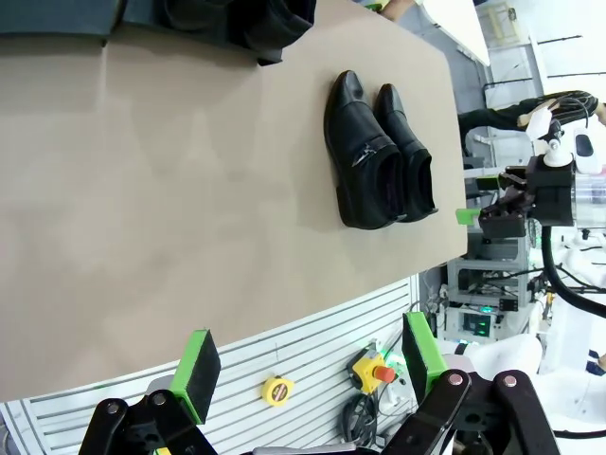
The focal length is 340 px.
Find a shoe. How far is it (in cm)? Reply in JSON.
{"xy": [366, 158], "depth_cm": 50.9}
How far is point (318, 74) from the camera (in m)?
0.539
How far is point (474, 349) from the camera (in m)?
0.746
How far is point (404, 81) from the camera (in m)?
0.713
